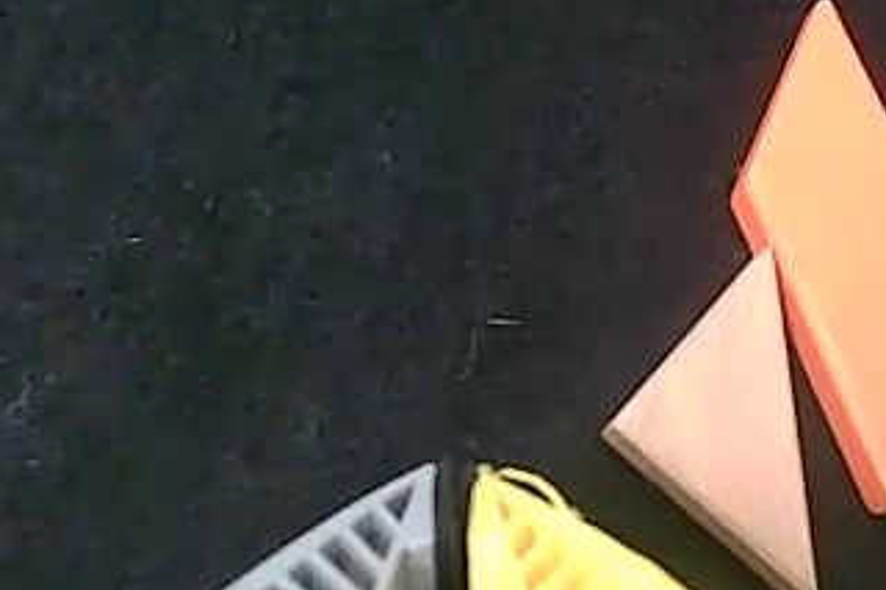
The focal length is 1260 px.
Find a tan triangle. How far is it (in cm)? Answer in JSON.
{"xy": [710, 430], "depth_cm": 16.2}
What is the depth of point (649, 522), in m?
0.165
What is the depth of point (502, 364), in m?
0.170
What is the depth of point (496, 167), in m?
0.179
